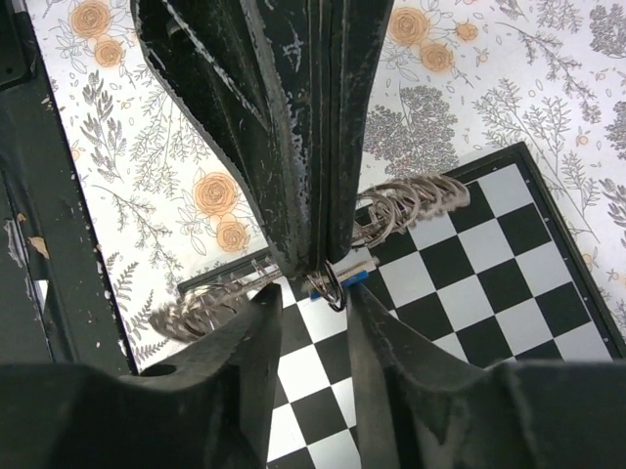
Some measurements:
(1) Say which is more distant from the camera: the spot at pixel (243, 96) or the spot at pixel (201, 231).
(A) the spot at pixel (201, 231)
(B) the spot at pixel (243, 96)
Solution: (A) the spot at pixel (201, 231)
(2) Say which is more distant from the camera: the spot at pixel (553, 277) or the spot at pixel (457, 371).
(A) the spot at pixel (553, 277)
(B) the spot at pixel (457, 371)
Solution: (A) the spot at pixel (553, 277)
(3) Say which is more distant from the camera: the spot at pixel (545, 325) or the spot at pixel (264, 27).
(A) the spot at pixel (264, 27)
(B) the spot at pixel (545, 325)
Solution: (B) the spot at pixel (545, 325)
